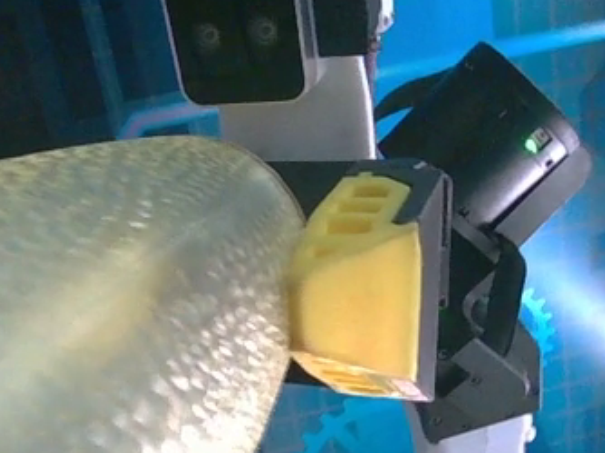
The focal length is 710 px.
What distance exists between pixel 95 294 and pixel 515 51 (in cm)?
67.9

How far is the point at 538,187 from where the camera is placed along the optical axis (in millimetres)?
282

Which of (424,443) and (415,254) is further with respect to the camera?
(424,443)

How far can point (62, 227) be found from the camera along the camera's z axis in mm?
89

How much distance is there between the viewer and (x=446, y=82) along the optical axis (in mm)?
276

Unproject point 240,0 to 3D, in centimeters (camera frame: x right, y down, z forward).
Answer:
(-1.8, -6.4, 20.6)

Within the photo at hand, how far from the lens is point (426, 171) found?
0.18m

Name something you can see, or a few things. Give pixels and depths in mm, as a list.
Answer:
- cup (24, 337): 69 mm

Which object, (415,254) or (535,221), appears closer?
(415,254)

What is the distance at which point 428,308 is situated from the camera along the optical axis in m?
0.15

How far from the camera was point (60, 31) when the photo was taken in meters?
0.62

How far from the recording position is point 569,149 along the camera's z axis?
0.27 m

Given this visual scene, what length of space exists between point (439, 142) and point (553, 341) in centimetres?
59.2

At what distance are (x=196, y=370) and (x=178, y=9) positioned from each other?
0.15 m

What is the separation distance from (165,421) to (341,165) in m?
0.14

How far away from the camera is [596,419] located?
2.730ft

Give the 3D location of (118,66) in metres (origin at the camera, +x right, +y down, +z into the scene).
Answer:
(-0.166, -0.143, 0.641)

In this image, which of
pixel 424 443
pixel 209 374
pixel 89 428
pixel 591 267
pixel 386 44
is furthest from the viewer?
pixel 591 267
